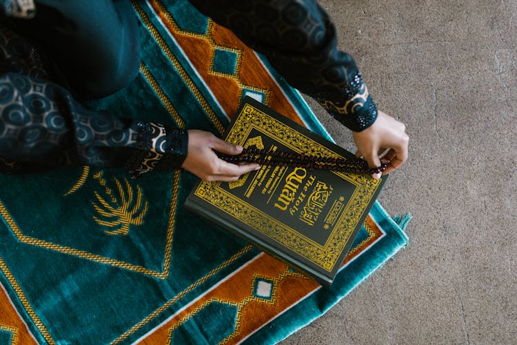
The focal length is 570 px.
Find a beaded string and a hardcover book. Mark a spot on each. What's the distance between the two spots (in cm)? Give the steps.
Beaded string: pixel (301, 161), depth ≈ 82.8 cm
Hardcover book: pixel (289, 196), depth ≈ 82.6 cm
Difference across the image ≈ 5.5 cm
Depth difference = 82.8 − 82.6 = 0.2 cm
Straight-line distance = √(difference across the image² + depth difference²) = √(5.5² + 0.2²) = 5.5 cm
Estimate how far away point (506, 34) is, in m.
0.96
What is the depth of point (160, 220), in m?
0.91
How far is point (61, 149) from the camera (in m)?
0.70
